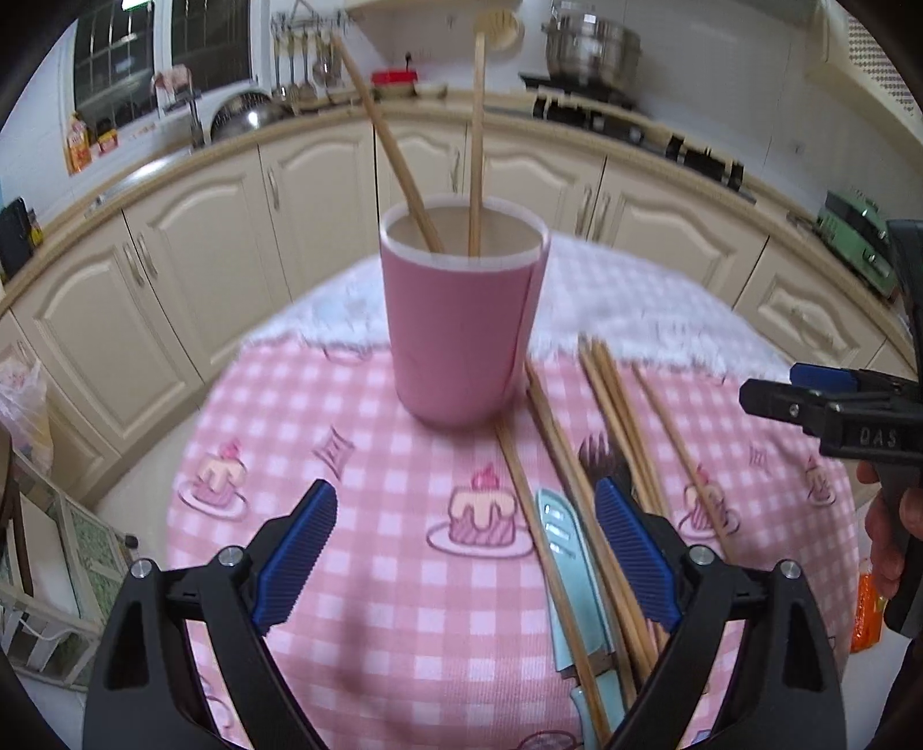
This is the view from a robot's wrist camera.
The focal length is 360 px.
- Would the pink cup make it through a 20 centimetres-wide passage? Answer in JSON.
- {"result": true}
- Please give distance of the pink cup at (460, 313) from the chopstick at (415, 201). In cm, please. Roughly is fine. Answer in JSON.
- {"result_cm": 7}
